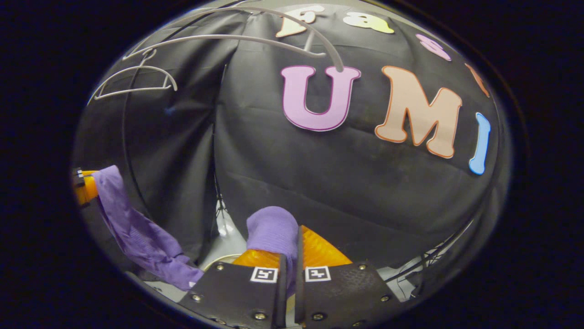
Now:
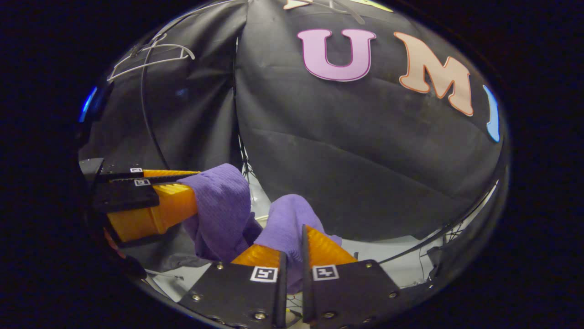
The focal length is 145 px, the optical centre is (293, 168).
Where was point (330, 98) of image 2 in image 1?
[303, 149]
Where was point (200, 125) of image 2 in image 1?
[178, 161]
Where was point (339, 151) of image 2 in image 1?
[309, 201]
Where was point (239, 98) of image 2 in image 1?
[217, 137]
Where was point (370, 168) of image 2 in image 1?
[340, 217]
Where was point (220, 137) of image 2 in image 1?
[196, 174]
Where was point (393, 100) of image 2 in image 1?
[368, 151]
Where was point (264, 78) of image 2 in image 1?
[243, 120]
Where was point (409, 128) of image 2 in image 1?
[381, 178]
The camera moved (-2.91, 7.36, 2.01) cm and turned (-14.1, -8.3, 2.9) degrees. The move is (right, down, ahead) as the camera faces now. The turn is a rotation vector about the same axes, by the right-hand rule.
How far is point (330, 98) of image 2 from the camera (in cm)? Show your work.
Match in image 1: (303, 149)
Lens distortion: too large to triangulate
Depth by eye ~ 44.3 cm
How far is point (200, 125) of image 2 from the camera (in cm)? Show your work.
Match in image 1: (178, 161)
Lens distortion: too large to triangulate
Depth by eye ~ 52.9 cm
